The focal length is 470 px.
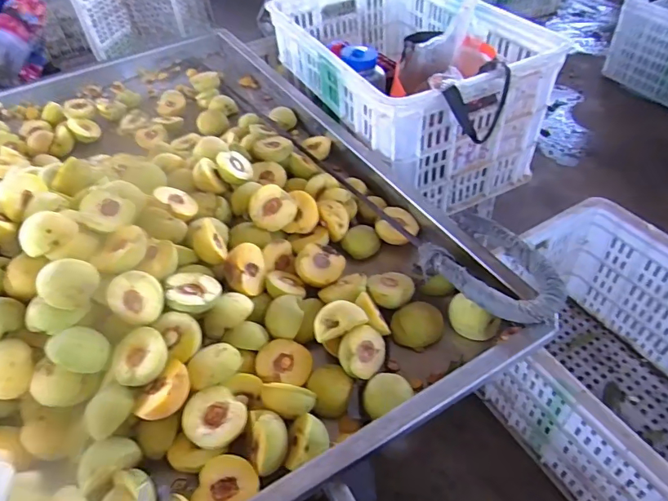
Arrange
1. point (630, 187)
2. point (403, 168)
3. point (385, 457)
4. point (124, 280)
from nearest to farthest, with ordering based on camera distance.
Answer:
point (124, 280), point (403, 168), point (385, 457), point (630, 187)

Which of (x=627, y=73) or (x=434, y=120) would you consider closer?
(x=434, y=120)

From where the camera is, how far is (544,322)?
19.70 inches

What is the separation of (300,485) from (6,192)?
471 mm

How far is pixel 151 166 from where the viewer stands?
68.0 cm

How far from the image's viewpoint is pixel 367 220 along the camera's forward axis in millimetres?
696

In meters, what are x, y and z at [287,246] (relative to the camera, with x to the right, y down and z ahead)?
(-0.064, -0.005, 0.643)

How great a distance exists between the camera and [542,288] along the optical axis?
510 millimetres

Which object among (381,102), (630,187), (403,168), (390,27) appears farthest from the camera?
(630,187)

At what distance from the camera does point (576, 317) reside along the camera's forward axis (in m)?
1.064

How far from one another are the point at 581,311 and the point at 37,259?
106.4cm

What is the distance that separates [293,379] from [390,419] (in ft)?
0.394

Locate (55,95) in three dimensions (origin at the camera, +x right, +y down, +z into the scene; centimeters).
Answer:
(-65.8, -36.5, 110.2)

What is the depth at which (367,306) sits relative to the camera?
0.542 meters

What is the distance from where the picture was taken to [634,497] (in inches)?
25.82

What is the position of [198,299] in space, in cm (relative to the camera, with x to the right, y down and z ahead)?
(-14.9, 5.3, 51.4)

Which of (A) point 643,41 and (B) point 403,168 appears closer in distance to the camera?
(B) point 403,168

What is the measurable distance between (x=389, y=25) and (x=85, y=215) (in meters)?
0.915

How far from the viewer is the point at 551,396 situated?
73.6 centimetres

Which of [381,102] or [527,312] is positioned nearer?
[527,312]

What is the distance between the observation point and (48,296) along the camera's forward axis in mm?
475

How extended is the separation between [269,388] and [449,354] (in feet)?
0.706

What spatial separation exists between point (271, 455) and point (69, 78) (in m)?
1.078
